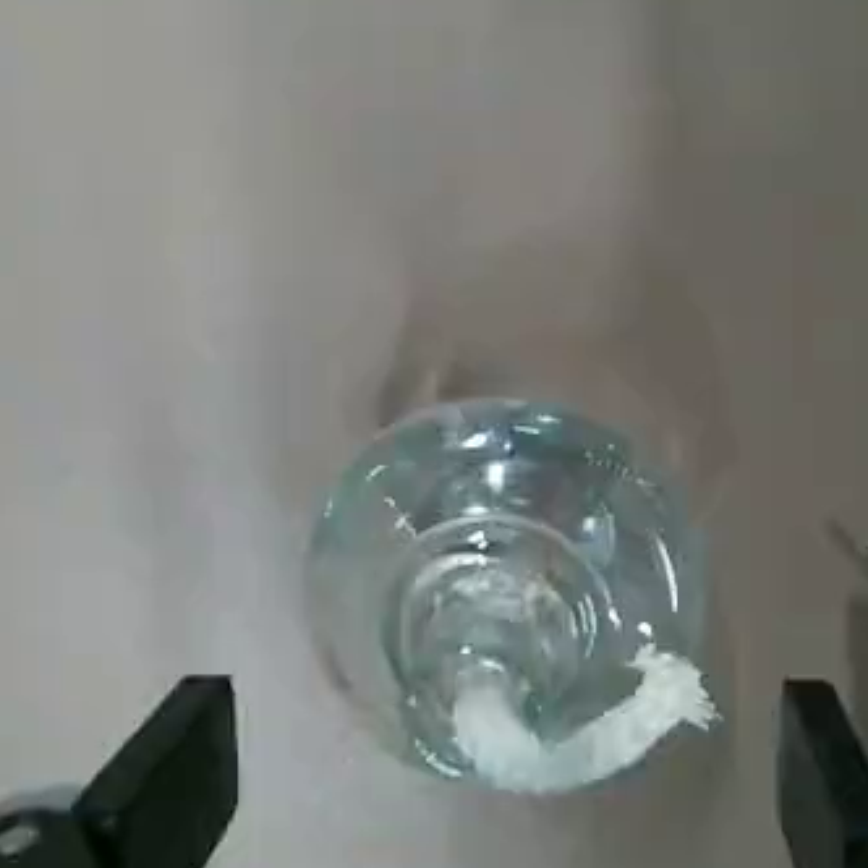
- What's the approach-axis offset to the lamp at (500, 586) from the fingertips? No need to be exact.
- 5 centimeters
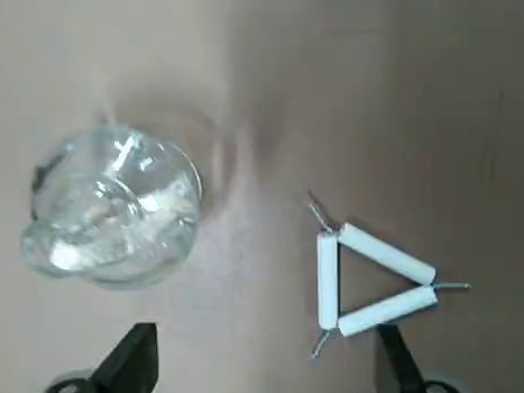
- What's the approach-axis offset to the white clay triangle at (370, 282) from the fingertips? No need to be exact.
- 9 centimeters
